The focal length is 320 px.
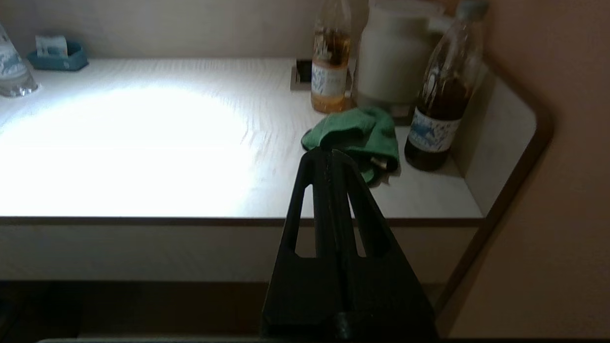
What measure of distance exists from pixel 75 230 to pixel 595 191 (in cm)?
60.8

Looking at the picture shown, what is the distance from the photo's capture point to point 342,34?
523 mm

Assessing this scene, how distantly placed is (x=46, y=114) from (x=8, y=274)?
293mm

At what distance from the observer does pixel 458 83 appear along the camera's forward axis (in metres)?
0.391

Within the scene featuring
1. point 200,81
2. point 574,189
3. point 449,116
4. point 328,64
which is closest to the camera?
point 574,189

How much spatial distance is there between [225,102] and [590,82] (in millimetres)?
553

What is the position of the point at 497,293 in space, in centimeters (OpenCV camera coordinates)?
(26.9, 17.1, 43.9)

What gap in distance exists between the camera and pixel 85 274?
1.665 feet

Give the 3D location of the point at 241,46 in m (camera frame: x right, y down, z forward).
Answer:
(-0.158, -0.308, 0.780)

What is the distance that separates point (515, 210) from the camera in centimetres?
39.7

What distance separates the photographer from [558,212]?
33.2 centimetres

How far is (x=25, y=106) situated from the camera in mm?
624

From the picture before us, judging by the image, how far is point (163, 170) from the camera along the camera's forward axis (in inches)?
19.23

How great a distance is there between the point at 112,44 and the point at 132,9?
0.113 metres

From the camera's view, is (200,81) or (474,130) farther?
(200,81)

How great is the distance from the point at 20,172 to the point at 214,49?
479 millimetres

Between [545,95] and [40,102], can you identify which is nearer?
[545,95]

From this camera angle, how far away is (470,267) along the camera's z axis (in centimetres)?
49.8

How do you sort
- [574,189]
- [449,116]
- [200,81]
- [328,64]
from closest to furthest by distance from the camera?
[574,189], [449,116], [328,64], [200,81]

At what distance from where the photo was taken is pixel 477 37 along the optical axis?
36.3 centimetres

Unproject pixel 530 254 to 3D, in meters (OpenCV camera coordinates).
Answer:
(0.270, 0.099, 0.376)

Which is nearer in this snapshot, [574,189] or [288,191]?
[574,189]

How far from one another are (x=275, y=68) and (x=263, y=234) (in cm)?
45.6
